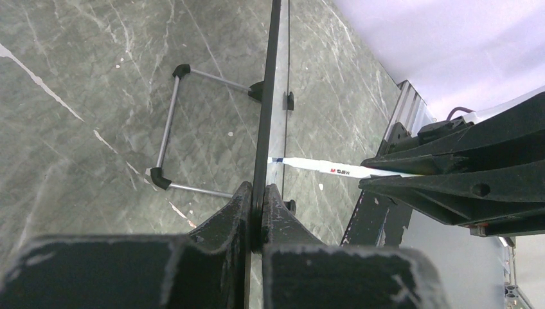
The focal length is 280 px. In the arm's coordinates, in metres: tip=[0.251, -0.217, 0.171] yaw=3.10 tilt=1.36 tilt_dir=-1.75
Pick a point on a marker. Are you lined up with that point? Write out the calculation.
Marker: at (328, 167)
Spot straight below the gripper: (172, 231)
Error right in the image: about 0.072 m
Error up in the image: about 0.036 m
Image right, in the arm's axes = (cos(yaw), sin(yaw)) = (cos(3.10), sin(3.10)) = (-0.999, 0.042)
Image up, in the arm's axes = (-sin(yaw), cos(yaw)) = (-0.042, -0.999)
Move = error right * image right + error up * image up = 0.072 * (-0.999, 0.042) + 0.036 * (-0.042, -0.999) = (-0.073, -0.033) m
Target = tip + move = (0.251, -0.217) + (-0.073, -0.033) = (0.178, -0.250) m
Length of the move = sqrt((-0.073)^2 + (-0.033)^2) = 0.080 m
Lined up (within 0.02 m)? 0.080 >= 0.02, so no
